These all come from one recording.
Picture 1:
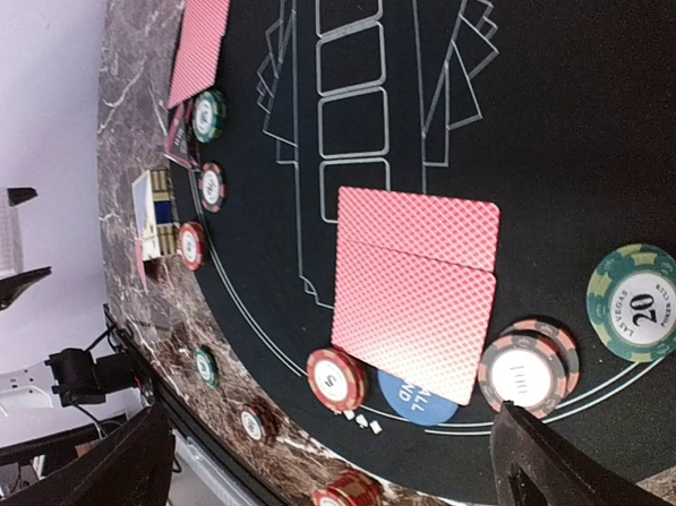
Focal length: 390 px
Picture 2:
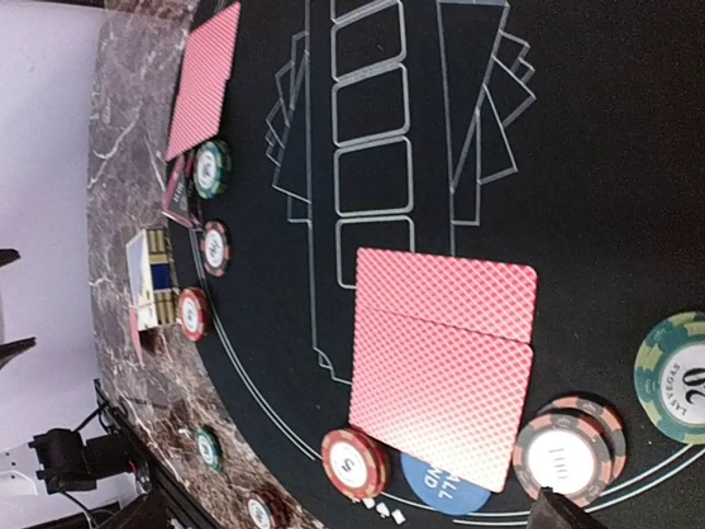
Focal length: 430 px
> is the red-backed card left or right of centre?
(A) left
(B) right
B
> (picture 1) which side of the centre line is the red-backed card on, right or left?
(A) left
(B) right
B
